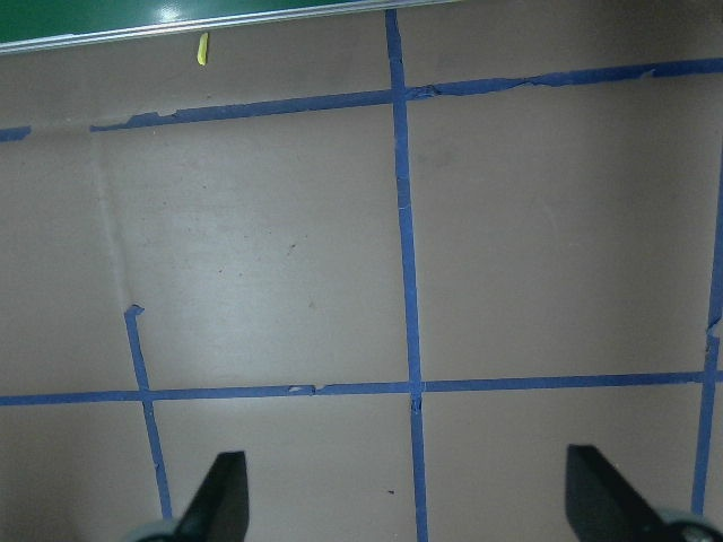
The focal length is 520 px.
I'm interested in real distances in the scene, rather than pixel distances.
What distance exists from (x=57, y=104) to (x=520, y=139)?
1.198 ft

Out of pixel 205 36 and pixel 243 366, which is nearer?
pixel 205 36

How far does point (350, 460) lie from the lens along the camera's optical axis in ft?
1.544

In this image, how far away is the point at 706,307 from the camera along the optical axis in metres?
0.409

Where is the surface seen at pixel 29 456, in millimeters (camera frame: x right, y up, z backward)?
(-325, -181, -503)

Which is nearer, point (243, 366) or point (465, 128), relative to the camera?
point (465, 128)

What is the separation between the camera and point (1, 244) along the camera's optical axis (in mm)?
451

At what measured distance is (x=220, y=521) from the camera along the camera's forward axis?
0.119 meters

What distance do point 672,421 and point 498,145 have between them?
27.3cm

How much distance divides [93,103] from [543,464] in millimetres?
480

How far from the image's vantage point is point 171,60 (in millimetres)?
400

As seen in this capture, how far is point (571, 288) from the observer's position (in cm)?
41.5

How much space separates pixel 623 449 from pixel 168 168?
17.55 inches

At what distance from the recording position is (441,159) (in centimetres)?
40.0

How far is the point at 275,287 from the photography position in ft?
1.436

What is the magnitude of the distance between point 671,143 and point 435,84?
17.9 centimetres

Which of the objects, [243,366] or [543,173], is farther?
[243,366]

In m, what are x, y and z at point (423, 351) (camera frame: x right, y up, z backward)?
(0.048, -0.069, -0.439)

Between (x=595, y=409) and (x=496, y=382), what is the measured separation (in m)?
0.086

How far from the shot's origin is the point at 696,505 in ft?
1.478

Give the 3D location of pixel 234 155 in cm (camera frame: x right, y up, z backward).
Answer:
(-10.4, 9.1, -41.4)
